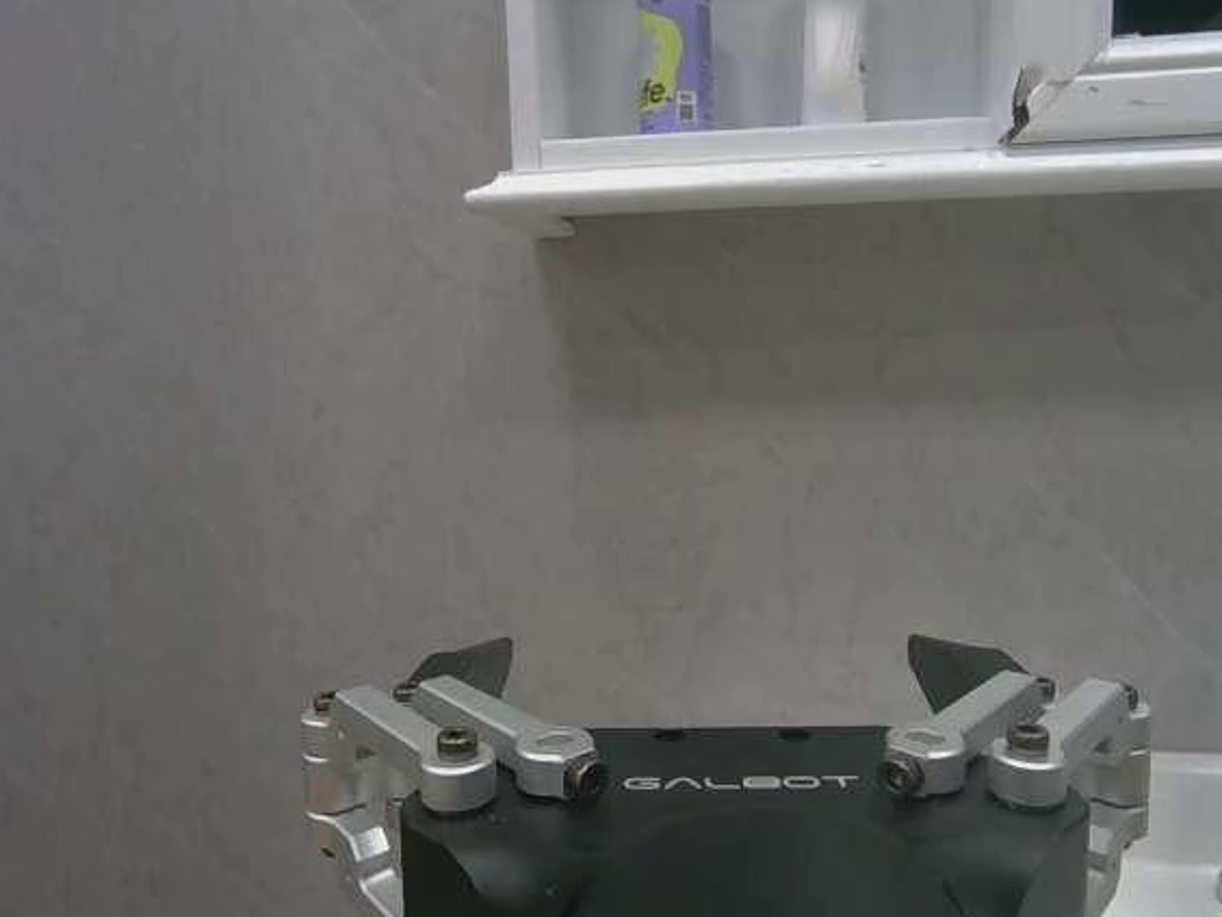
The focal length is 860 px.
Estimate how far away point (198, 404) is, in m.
0.648
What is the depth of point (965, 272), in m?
0.552
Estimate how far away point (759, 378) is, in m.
0.582
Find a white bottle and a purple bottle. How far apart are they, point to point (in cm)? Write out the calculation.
White bottle: pixel (835, 7), depth ≈ 48.7 cm
Purple bottle: pixel (672, 100), depth ≈ 49.9 cm
Offset in the image plane ≈ 10.6 cm
Depth offset = 49.9 − 48.7 = 1.2 cm
Distance = √(offset in the image plane² + depth offset²) = √(10.6² + 1.2²) = 10.7 cm
